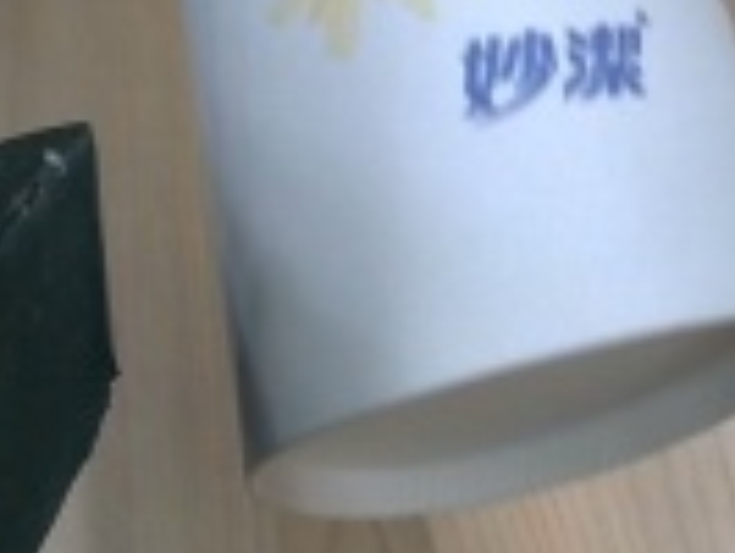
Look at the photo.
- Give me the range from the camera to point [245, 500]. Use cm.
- 22.4 centimetres
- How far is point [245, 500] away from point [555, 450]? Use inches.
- 4.4 inches
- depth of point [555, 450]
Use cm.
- 12.3 centimetres
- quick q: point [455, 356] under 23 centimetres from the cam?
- Yes
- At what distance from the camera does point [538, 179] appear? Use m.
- 0.099 metres
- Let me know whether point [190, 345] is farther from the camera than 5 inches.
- Yes
